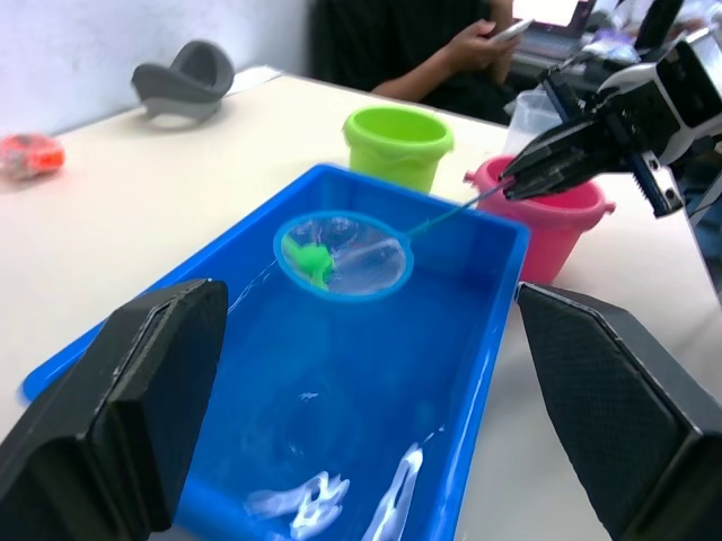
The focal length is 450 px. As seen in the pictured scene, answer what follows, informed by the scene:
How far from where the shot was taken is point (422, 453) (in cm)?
23.3

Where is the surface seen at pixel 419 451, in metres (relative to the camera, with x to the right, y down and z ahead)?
(0.031, 0.097, 0.234)

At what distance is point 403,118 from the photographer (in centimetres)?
47.1

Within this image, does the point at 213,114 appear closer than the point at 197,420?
No

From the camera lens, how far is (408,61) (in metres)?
0.969

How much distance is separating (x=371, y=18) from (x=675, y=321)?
2.706 feet

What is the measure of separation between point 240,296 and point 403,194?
143mm

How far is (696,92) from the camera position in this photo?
0.744 ft

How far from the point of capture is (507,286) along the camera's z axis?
24.8 centimetres

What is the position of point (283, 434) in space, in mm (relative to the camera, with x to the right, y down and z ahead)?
(-41, 88, 235)

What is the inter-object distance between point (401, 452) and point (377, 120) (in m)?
0.348

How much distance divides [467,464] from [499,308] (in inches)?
3.60

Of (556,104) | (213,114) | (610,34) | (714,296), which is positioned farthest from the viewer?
(610,34)

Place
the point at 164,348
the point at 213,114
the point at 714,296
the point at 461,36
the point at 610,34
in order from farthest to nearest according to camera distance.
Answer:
the point at 610,34 → the point at 461,36 → the point at 213,114 → the point at 714,296 → the point at 164,348

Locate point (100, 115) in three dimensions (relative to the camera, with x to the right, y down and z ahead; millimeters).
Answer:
(-354, -210, 597)

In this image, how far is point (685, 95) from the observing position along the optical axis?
0.230 metres

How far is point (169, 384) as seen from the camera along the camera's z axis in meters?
0.063

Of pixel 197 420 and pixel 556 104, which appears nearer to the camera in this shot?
pixel 197 420

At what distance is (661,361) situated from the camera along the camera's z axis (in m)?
0.062

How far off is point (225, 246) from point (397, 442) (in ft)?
0.484

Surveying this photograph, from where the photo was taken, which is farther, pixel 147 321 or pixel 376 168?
pixel 376 168

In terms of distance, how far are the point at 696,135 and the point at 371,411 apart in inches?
9.26

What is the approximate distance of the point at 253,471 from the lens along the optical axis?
217mm
